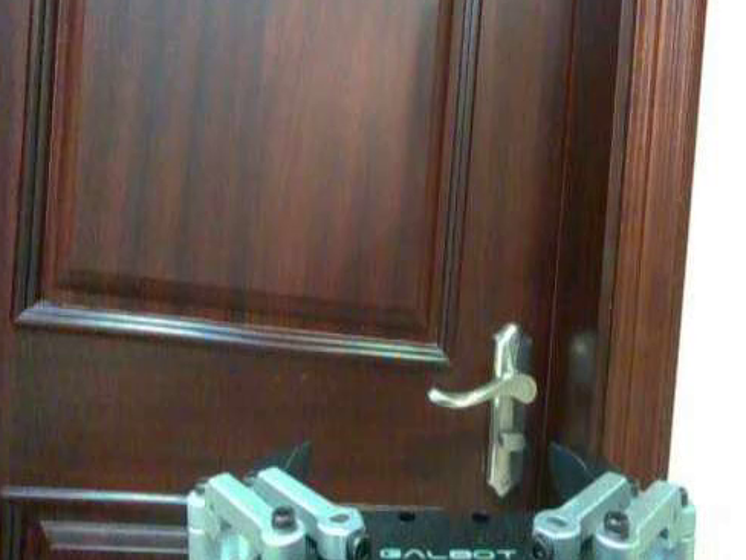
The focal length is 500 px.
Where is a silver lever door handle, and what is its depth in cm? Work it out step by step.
Location: (514, 384)
Edge pixels: (428, 397), (535, 387)
Apparent span = √((535 - 428)² + (397 - 387)²) = 107 px
True span ≈ 11.0 cm
Depth = focal length · true span / apparent span = 500 · 11.0 / 107 = 51.4 cm
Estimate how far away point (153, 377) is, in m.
0.489
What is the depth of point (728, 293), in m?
0.495
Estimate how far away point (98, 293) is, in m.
0.486
